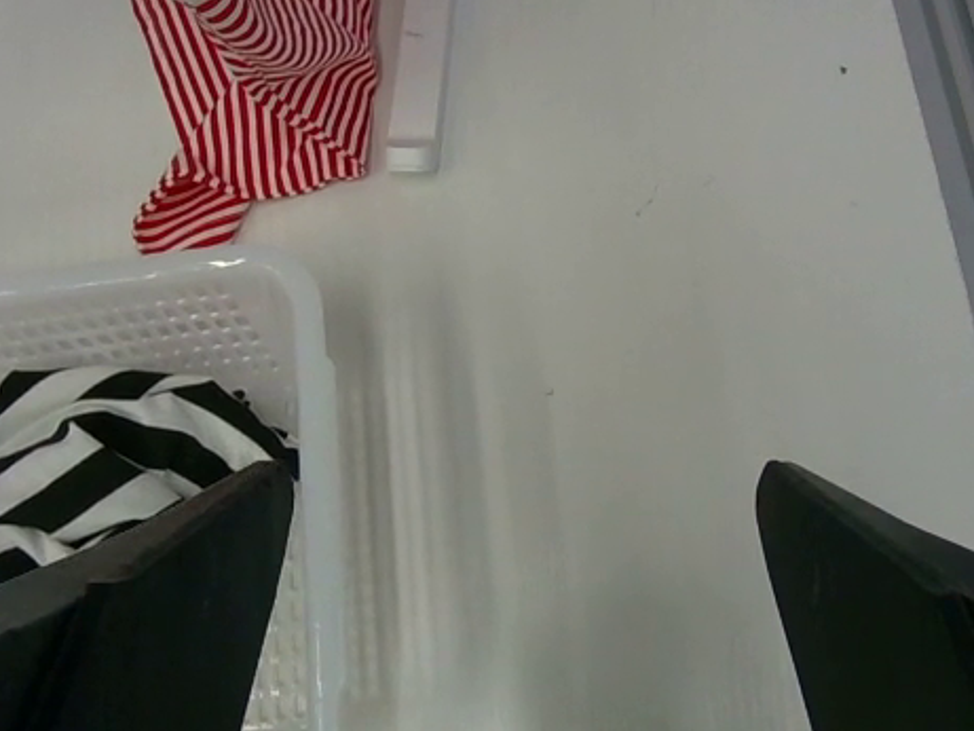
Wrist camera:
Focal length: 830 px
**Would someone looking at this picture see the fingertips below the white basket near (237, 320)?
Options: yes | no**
yes

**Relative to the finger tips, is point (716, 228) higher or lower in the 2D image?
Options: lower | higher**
higher

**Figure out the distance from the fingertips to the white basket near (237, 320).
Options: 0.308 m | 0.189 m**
0.308 m

